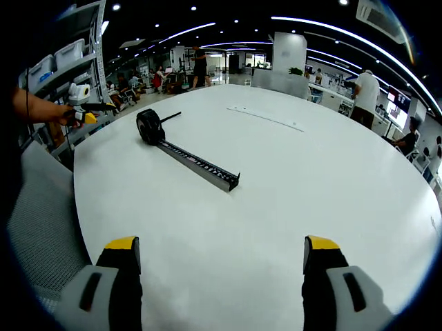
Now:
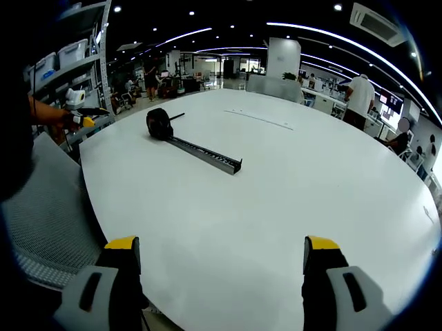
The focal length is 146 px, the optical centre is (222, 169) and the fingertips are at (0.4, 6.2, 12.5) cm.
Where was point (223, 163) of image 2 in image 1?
[217, 177]
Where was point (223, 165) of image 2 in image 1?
[217, 179]
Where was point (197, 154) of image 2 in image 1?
[188, 163]
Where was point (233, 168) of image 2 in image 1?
[228, 184]
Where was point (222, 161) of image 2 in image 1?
[217, 174]
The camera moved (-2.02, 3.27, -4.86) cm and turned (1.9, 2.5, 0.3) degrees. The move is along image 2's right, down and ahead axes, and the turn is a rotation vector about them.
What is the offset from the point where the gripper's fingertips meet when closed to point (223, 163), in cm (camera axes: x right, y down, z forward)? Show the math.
Same point in image 1: (217, 177)
Lens distortion: small
Corrected for the turn = (217, 177) rotated by (-1.9, -2.5, -0.3) degrees = (211, 182)
Disparity in y = 182 - 163 = 19 px
Pixels from centre = 182 - 169 = 13 px
Depth = (focal length · move down - pixels from centre · move ahead) / disparity = (146 · 3.27 - 13 · (-4.86)) / 19 = (477.42 - (-63.18)) / 19 = 540.6 / 19 = 28.5 cm
Right of the camera = (x - centre x) · depth / focal length = (223 - 222) · 28.5 / 146 = 0.2 cm
Down from the camera = (y - centre y) · depth / focal length = (163 - 169) · 28.5 / 146 = -1.2 cm
Offset = (right, down, depth) - fingertips = (0.2, -1.2, 28.5) - (0.4, 6.2, 12.5) = (-0.2, -7.4, 16.0) cm
Between the fingers? no
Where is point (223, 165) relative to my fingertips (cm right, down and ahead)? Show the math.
Same point in image 1: (217, 179)
Lens distortion: small
Corrected for the turn = (217, 179) rotated by (-1.9, -2.5, -0.3) degrees = (211, 184)
Disparity in y = 184 - 165 = 19 px
Pixels from centre = 184 - 169 = 15 px
Depth = (focal length · move down - pixels from centre · move ahead) / disparity = (146 · 3.27 - 15 · (-4.86)) / 19 = (477.42 - (-72.9)) / 19 = 550.32 / 19 = 29.0 cm
Right of the camera = (x - centre x) · depth / focal length = (223 - 222) · 29.0 / 146 = 0.2 cm
Down from the camera = (y - centre y) · depth / focal length = (165 - 169) · 29.0 / 146 = -0.8 cm
Offset = (right, down, depth) - fingertips = (0.2, -0.8, 29.0) - (0.4, 6.2, 12.5) = (-0.2, -7.0, 16.5) cm
Between the fingers? no
